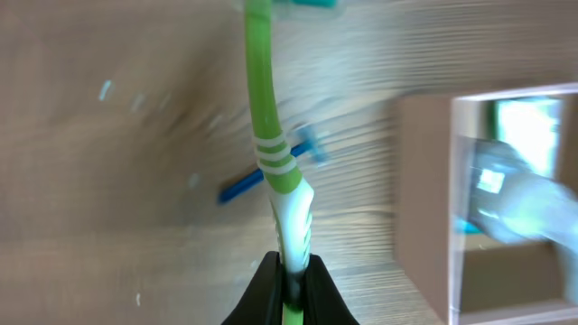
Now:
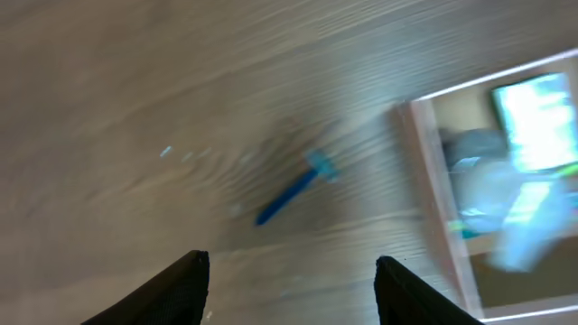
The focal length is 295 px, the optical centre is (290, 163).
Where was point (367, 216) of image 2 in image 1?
[343, 206]
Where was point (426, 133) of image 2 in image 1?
[458, 136]
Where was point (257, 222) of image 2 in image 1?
[221, 199]
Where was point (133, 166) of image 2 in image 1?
[52, 102]
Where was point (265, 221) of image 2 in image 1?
[230, 199]
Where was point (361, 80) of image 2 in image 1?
[371, 58]
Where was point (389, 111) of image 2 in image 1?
[391, 99]
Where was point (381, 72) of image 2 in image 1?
[393, 54]
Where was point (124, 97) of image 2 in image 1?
out of view
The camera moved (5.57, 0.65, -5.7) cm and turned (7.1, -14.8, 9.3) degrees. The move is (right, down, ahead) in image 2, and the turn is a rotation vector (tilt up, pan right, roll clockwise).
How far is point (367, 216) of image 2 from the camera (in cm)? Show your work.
Match in image 1: (343, 206)
Lens distortion: small
Without the rotation = (343, 206) rotated by (-7.1, 14.8, -9.3) degrees = (440, 233)
Shift in x = 440 - 367 = 73 px
Pixels from centre = 440 - 290 = 150 px
Depth = (focal length * move right - pixels from centre * move ahead) / shift = (295 * 5.57 - 150 * (-5.7)) / 73 = (1643.15 - (-855)) / 73 = 2498.15 / 73 = 34.2 cm
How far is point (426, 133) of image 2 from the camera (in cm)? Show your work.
Match in image 1: (458, 136)
Lens distortion: small
Without the rotation = (458, 136) rotated by (-7.1, 14.8, -9.3) degrees = (571, 132)
Shift in x = 571 - 426 = 145 px
Pixels from centre = 571 - 290 = 281 px
Depth = (focal length * move right - pixels from centre * move ahead) / shift = (295 * 5.57 - 281 * (-5.7)) / 145 = (1643.15 - (-1601.7)) / 145 = 3244.85 / 145 = 22.4 cm
